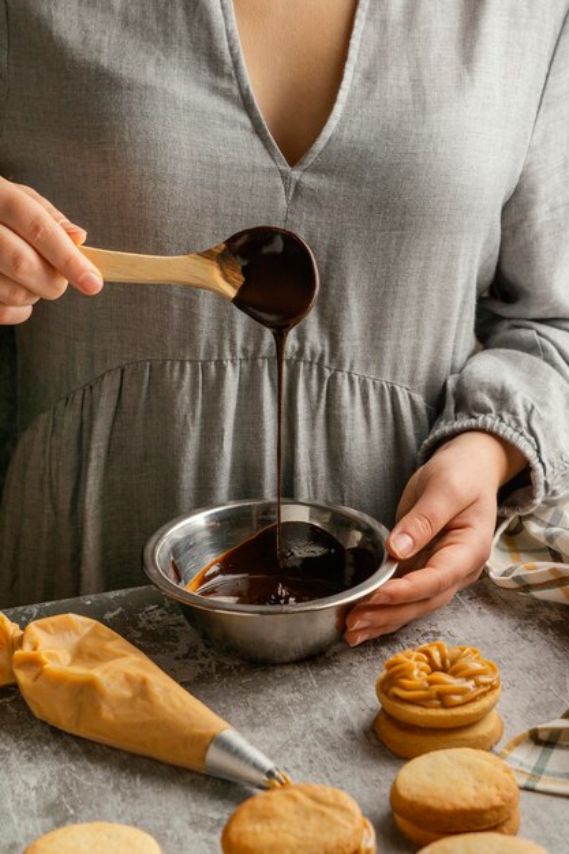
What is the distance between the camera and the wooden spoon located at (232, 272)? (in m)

0.851 m

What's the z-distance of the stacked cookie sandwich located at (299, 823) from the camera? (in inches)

27.6 in

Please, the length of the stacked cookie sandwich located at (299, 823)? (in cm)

6.4 cm

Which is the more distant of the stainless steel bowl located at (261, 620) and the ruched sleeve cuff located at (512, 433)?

the ruched sleeve cuff

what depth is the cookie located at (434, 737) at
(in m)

0.775 m

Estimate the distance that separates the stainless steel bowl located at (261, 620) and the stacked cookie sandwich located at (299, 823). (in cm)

12.9 cm

